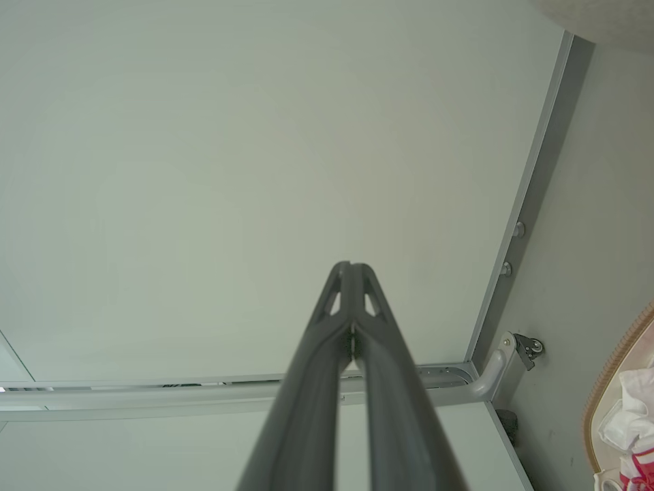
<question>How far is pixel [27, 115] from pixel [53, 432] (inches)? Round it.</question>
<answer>About 25 in apart.</answer>
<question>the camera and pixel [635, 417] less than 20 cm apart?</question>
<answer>nope</answer>
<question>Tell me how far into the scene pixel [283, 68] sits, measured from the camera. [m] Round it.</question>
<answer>Depth: 0.54 m.</answer>
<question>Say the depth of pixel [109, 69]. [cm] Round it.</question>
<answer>About 52 cm from the camera.</answer>
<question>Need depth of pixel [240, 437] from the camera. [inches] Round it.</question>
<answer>Close to 28 in.</answer>
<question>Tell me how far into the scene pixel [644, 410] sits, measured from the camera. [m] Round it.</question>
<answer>I'd estimate 0.35 m.</answer>
